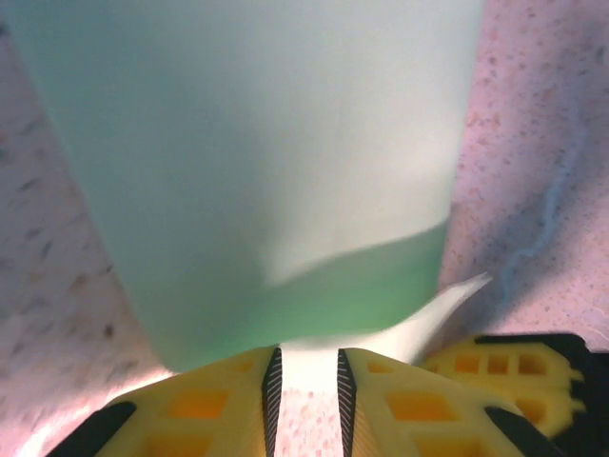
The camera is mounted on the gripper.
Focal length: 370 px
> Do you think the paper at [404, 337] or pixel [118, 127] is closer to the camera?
Pixel [118, 127].
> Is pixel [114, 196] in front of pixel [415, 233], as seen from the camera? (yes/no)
yes
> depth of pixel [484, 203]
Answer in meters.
Approximately 0.131m.
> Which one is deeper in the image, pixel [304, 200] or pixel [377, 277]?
That would be pixel [377, 277].
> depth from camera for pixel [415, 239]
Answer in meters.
Somewhere near 0.120m.
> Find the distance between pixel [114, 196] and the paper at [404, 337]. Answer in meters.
Around 0.118m.
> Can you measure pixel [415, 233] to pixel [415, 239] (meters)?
About 0.002m apart.
